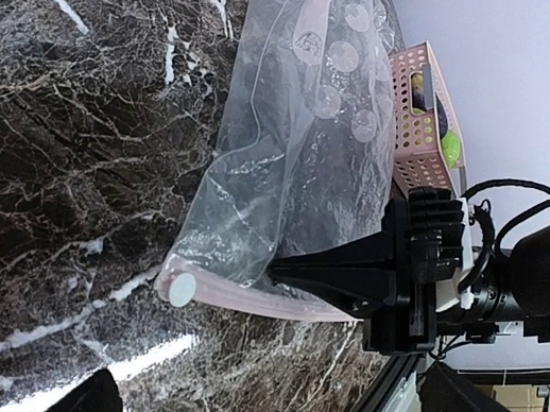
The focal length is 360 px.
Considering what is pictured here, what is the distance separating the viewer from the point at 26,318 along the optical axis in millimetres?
114

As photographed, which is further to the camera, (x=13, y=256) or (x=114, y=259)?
(x=114, y=259)

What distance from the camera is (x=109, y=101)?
0.155 m

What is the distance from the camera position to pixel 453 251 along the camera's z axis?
5.53 inches

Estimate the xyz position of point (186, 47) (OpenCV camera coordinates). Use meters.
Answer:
(-0.053, -0.095, 0.199)

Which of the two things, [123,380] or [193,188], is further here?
[193,188]

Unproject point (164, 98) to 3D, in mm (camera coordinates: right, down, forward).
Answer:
(-59, -58, 183)

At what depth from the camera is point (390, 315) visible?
21.8cm

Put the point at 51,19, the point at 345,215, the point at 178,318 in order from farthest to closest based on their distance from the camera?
the point at 345,215 → the point at 178,318 → the point at 51,19

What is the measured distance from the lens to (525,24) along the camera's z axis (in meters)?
0.631

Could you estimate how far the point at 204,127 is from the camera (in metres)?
0.206

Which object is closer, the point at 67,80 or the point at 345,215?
the point at 67,80

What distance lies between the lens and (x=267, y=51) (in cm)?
26.4

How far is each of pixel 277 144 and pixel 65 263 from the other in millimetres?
172

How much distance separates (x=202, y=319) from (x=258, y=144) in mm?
120

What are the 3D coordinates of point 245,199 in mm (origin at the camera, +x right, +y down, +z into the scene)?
(-18, -4, 230)

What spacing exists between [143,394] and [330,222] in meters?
0.210

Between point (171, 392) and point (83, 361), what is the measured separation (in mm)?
54

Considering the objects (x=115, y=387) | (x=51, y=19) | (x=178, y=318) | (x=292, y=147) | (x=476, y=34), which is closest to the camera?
(x=115, y=387)

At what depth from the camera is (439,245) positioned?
14.1 cm

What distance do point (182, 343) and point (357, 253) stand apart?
0.376 ft

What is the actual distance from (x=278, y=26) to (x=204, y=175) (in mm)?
159

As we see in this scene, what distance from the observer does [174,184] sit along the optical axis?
18.5 cm
